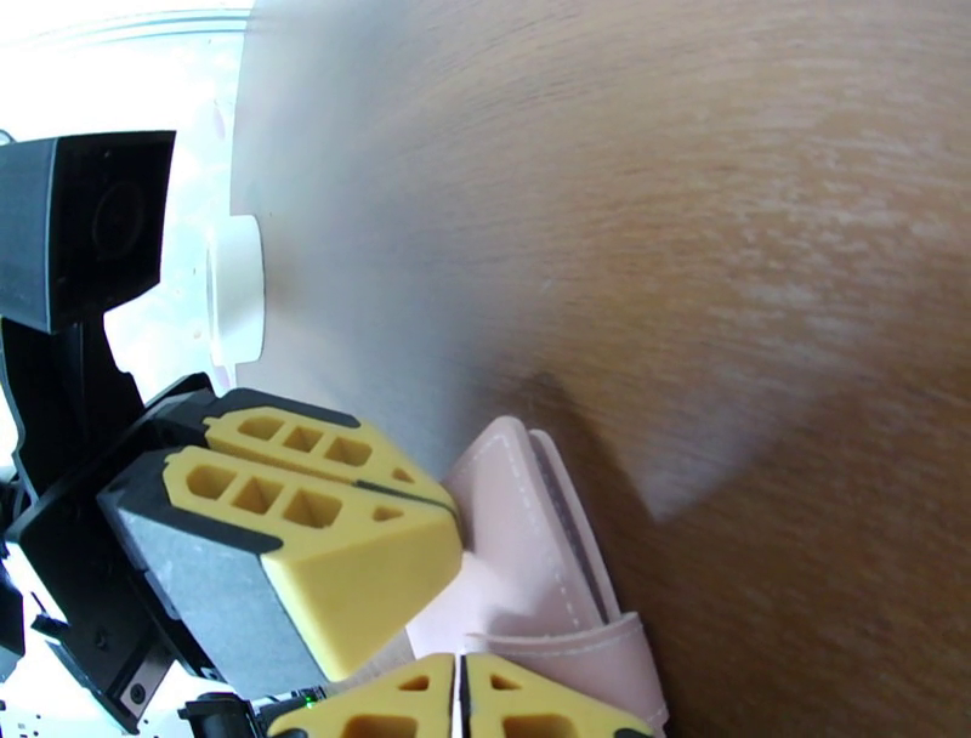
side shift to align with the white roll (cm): left: 16.7
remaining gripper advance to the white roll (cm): 25.7
